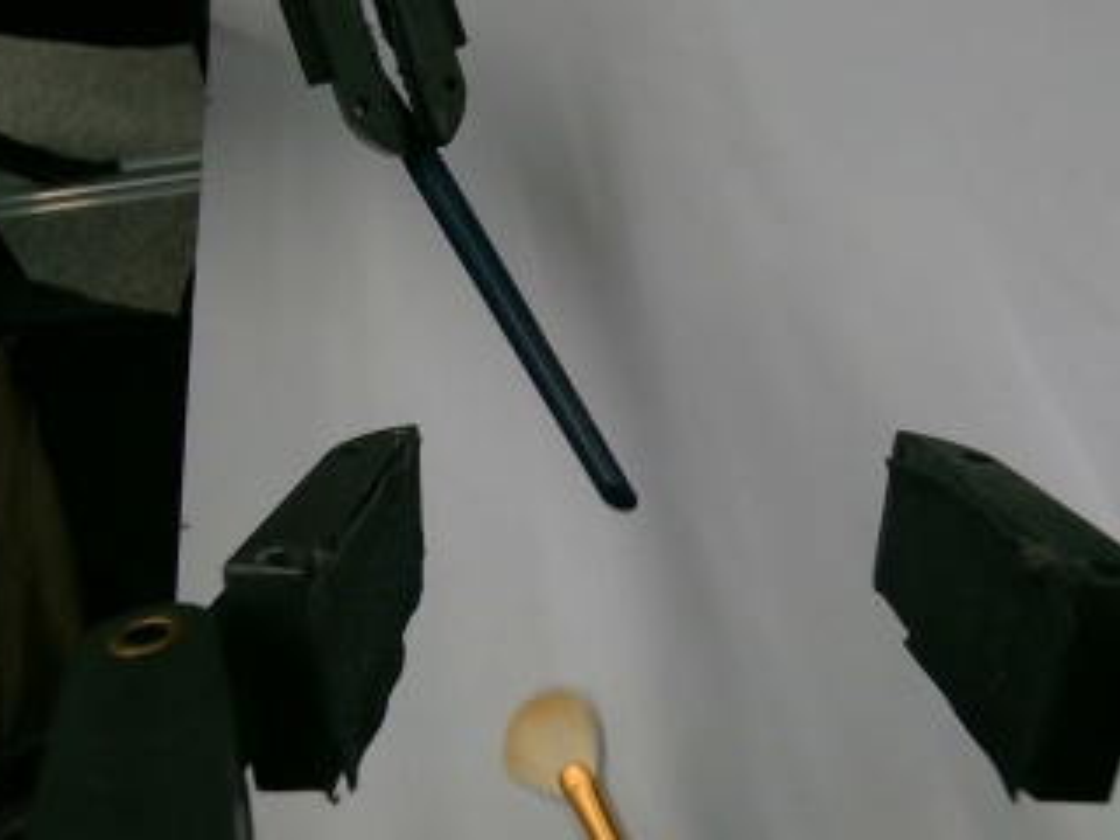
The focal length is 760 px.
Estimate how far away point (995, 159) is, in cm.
30.7
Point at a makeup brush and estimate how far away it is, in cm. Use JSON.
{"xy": [554, 726], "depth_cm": 20.0}
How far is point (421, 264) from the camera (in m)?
0.289
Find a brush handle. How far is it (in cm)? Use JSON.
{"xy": [579, 785], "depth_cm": 19.3}
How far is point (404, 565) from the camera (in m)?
0.089
